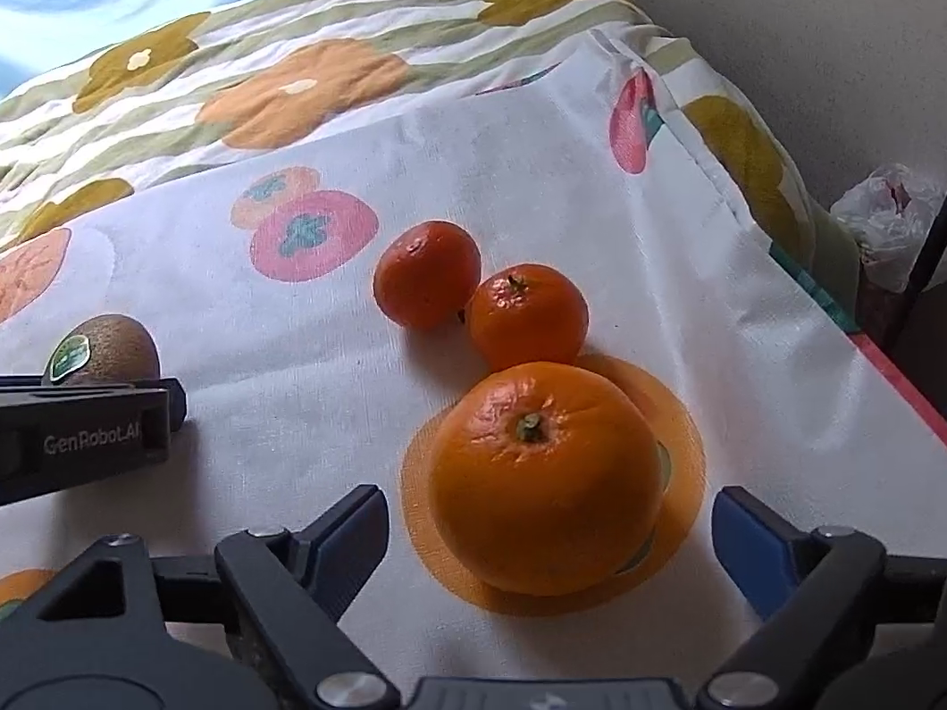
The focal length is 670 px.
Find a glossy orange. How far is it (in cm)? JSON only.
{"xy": [528, 312], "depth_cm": 19.9}
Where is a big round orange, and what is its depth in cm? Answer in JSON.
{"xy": [543, 489], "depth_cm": 12.4}
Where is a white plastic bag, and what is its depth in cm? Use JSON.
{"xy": [891, 211], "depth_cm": 67.1}
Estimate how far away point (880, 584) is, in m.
0.080
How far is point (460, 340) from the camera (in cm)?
22.9
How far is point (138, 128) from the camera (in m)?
0.780
